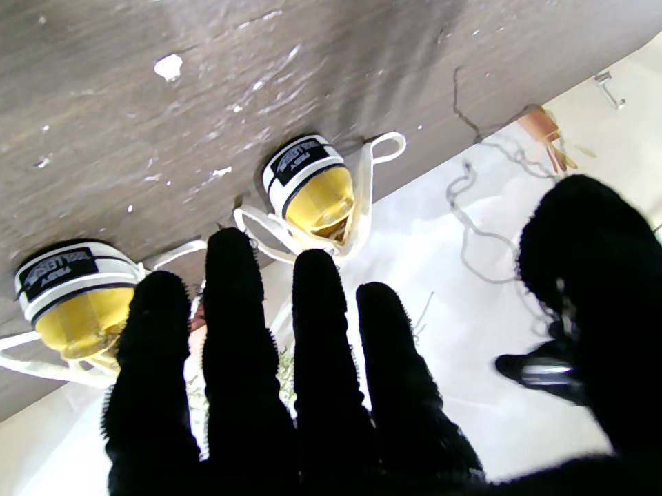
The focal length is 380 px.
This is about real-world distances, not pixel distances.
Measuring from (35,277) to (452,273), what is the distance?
22.96 inches

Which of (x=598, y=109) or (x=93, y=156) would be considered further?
(x=598, y=109)

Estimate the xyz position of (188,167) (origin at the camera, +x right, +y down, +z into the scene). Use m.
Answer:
(-0.087, -0.049, 0.223)

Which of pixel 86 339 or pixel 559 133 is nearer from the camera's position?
pixel 86 339

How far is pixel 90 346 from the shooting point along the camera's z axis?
0.206 metres

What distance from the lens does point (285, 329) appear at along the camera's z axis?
56.4 centimetres

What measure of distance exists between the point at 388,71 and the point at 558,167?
559mm

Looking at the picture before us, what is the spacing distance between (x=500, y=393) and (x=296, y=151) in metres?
0.522

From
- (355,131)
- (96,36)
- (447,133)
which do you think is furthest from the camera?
(447,133)

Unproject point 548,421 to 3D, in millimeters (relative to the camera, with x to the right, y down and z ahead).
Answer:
(332, 266, 594)

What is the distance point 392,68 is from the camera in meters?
0.270

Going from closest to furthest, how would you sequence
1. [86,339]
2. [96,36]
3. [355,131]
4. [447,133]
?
[96,36]
[86,339]
[355,131]
[447,133]

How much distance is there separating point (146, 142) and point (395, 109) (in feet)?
0.744

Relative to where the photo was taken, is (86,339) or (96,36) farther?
(86,339)

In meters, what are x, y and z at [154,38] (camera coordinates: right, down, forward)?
(-0.068, -0.080, 0.140)

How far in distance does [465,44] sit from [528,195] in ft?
1.487

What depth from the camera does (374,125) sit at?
0.344 m

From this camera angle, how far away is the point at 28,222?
18.4cm

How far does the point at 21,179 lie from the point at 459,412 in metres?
0.604

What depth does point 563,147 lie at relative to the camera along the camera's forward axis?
695 mm

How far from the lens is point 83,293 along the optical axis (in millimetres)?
208

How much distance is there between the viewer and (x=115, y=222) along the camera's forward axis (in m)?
0.228

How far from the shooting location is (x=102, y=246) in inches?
8.99
